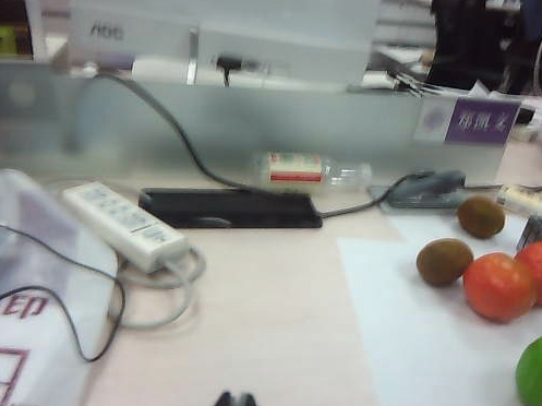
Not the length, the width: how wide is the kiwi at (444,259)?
6.6 cm
